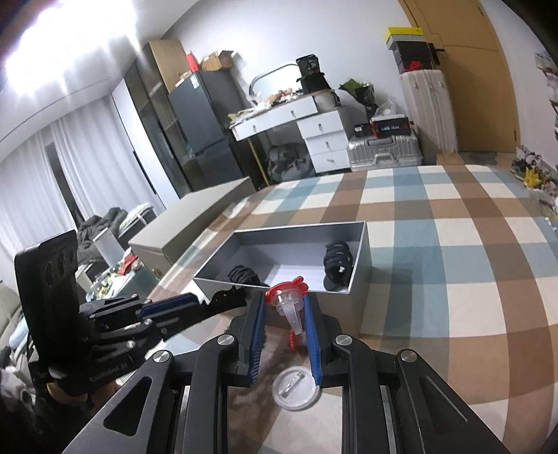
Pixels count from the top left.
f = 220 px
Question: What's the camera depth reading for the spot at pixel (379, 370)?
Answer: About 63 millimeters.

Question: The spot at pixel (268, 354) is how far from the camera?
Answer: About 193 millimeters.

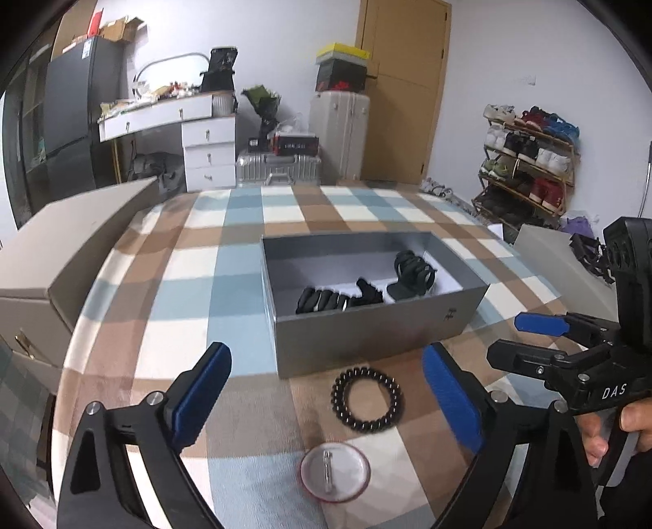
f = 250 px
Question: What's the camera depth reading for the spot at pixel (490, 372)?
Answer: About 187 millimeters.

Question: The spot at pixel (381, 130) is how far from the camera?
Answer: About 1867 millimeters.

